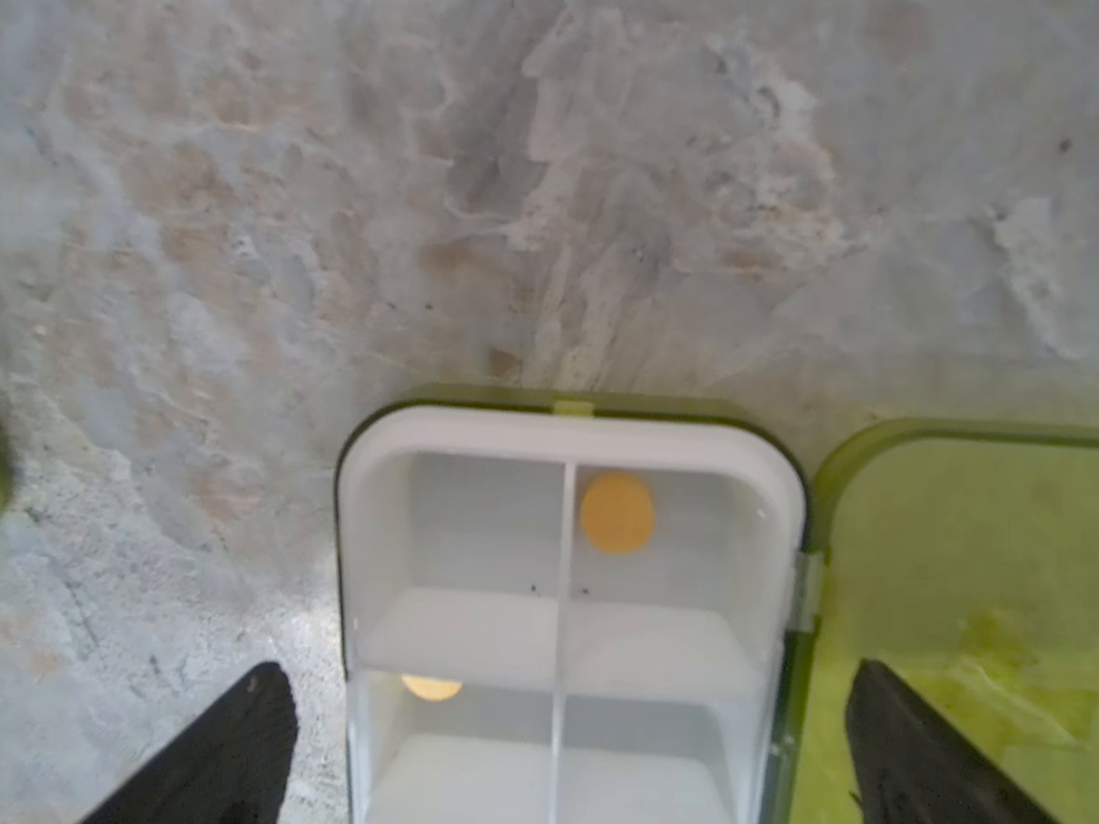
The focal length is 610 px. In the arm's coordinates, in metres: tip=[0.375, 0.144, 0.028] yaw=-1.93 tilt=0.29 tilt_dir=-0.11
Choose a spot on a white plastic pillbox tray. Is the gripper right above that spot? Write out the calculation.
White plastic pillbox tray: pixel (596, 744)
Going straight down, the gripper lands at: (570, 629)
Error right in the picture ≈ 0.004 m
Error up in the picture ≈ -0.023 m
Picture right, in the arm's axes = (cos(yaw), sin(yaw)) = (cos(-1.93), sin(-1.93)) = (-0.352, -0.936)
Picture up, in the arm's axes = (-sin(yaw), cos(yaw)) = (0.936, -0.352)
Move = error right × picture right + error up × picture up = 0.004 × (-0.352, -0.936) + (-0.023) × (0.936, -0.352) = (-0.023, 0.004) m
Target = tip + move = (0.375, 0.144) + (-0.023, 0.004) = (0.352, 0.148) m
Distance to move = √((-0.023)² + 0.004²) = 0.023 m
Lined up (within 0.02 m)? 0.023 ≥ 0.02, so no
